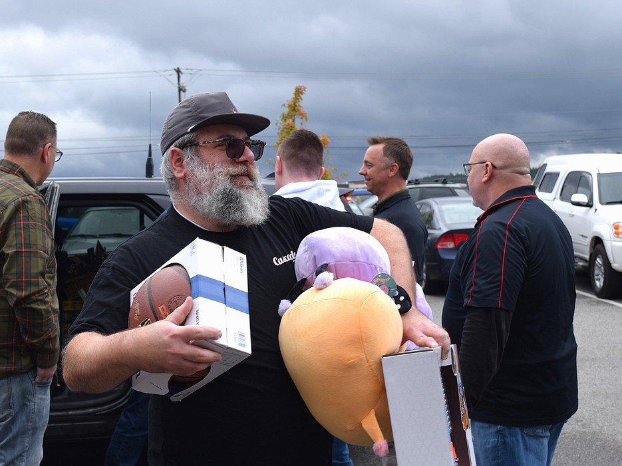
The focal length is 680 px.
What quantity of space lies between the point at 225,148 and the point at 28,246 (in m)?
1.47

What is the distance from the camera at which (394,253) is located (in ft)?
7.81

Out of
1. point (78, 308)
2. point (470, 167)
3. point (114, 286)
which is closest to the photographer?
point (114, 286)

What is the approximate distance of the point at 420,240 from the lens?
4987mm

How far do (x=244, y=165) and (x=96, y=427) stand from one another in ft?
8.26

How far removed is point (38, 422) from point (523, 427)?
2.33 m

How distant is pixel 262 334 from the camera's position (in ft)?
6.92

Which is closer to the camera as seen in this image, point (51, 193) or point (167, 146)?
point (167, 146)

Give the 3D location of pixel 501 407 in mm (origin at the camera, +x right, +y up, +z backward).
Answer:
(808, -743, -2917)

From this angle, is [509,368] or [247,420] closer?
[247,420]

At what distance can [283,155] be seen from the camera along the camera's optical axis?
16.3ft

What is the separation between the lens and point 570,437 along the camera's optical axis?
17.6 ft

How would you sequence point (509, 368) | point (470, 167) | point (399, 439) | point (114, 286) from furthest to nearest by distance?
1. point (470, 167)
2. point (509, 368)
3. point (114, 286)
4. point (399, 439)

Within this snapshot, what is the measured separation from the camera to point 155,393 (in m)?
2.03

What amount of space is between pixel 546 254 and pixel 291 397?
1.42 m

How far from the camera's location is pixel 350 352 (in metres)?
1.77

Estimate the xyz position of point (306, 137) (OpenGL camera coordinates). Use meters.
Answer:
(-0.03, 0.70, -5.00)

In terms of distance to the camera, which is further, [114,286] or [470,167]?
[470,167]

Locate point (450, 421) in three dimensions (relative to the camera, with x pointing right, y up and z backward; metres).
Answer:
(0.38, -0.51, -1.87)

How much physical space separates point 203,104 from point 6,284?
1571 millimetres

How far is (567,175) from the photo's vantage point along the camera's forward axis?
1283cm

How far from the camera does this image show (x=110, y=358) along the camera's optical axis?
1786mm

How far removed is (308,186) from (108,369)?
2823 millimetres
